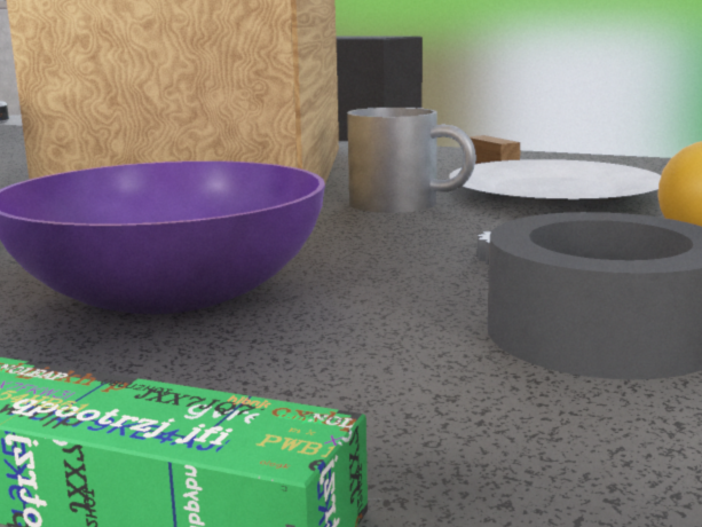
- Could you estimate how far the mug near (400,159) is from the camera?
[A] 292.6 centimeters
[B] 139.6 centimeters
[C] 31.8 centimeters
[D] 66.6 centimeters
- [D] 66.6 centimeters
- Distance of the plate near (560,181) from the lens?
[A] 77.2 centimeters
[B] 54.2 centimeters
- [A] 77.2 centimeters
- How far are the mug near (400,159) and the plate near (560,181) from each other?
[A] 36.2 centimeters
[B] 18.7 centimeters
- [B] 18.7 centimeters
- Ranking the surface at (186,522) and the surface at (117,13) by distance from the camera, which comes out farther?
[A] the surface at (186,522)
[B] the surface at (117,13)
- [B] the surface at (117,13)
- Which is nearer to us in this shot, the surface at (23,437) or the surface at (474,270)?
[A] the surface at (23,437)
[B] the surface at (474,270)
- [A] the surface at (23,437)
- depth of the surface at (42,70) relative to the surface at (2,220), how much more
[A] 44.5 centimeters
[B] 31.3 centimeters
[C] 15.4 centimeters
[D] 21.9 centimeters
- [C] 15.4 centimeters
